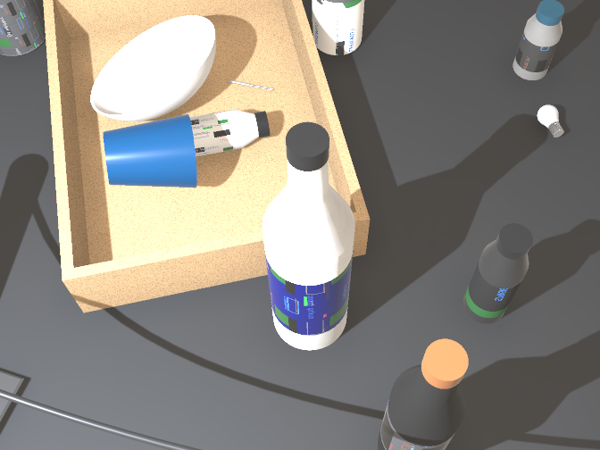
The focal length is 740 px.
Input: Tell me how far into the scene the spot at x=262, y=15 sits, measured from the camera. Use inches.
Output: Close to 38.6 inches.
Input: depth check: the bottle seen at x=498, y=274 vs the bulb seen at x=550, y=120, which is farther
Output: the bulb
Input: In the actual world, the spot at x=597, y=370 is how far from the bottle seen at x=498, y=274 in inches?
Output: About 6.5 inches apart.
